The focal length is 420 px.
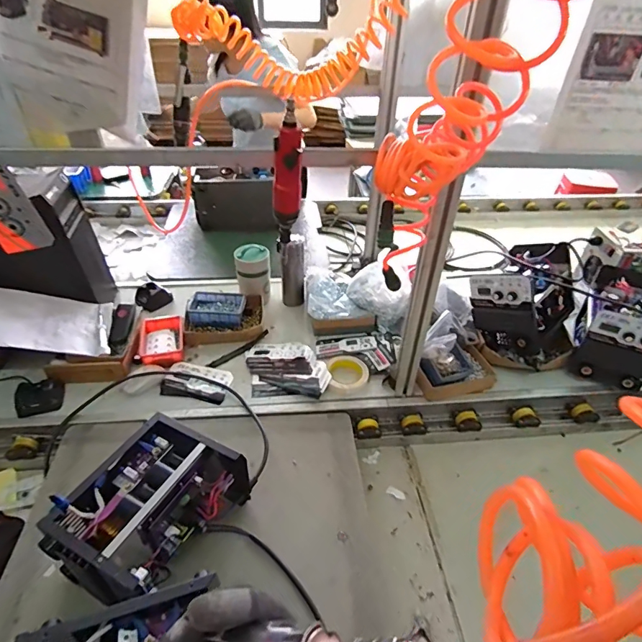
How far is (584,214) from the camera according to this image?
1.91 m

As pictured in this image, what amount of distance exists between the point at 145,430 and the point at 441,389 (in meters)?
0.63

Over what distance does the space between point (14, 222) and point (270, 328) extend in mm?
626

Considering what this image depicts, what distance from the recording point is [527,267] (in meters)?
1.08

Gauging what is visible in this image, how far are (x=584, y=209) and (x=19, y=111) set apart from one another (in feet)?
6.95

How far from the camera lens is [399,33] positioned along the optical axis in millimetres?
913

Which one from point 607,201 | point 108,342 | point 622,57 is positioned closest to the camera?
point 622,57

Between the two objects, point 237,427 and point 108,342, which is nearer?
point 237,427

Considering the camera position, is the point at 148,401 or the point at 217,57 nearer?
the point at 148,401

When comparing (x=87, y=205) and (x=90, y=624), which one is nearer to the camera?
(x=90, y=624)

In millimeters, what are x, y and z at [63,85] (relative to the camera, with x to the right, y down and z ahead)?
(-321, -294, 528)

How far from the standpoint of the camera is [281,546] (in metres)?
0.74

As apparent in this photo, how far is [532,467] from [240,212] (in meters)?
1.20

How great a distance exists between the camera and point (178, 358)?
3.289 ft

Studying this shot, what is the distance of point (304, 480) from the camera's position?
32.54 inches

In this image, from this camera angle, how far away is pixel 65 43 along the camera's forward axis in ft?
1.66

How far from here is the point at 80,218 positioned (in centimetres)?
104.1

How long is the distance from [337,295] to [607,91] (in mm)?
718

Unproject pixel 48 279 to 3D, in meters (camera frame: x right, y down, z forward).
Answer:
(-0.695, -0.106, 1.082)

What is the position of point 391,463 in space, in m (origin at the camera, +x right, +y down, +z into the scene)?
(0.154, 0.314, 0.931)

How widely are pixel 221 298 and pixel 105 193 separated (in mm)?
976

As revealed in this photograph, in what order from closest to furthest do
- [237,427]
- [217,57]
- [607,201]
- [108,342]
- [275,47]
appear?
[237,427], [108,342], [275,47], [217,57], [607,201]

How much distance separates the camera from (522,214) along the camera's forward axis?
1.89m
